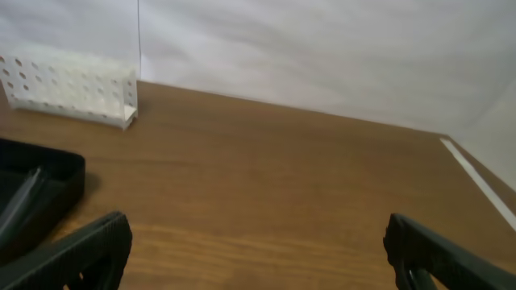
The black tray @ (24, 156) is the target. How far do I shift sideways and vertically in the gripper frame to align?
10.5 inches left, 3.0 inches down
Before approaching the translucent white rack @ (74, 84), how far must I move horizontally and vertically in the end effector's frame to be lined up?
11.2 inches left, 1.2 inches down
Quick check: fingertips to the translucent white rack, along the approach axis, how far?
12.5 inches
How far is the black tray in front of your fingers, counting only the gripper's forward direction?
7.0 inches
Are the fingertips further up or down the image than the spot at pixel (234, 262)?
up
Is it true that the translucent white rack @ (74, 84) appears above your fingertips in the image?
yes
